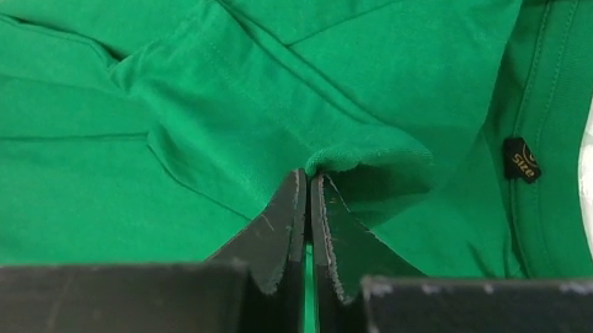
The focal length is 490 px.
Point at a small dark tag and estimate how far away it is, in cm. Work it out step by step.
Position in the image: (521, 164)
Edge pixels: (522, 139), (522, 178)
Span in the image = 178 − 139 = 39 px
Real span ≈ 1.6 cm
Depth = focal length × real span ÷ span in the image = 490 × 1.6 ÷ 39 = 20.1 cm
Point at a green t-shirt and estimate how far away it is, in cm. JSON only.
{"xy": [113, 112], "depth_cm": 28.8}
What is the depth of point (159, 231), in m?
0.29
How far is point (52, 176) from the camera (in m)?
0.32
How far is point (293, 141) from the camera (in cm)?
22.2
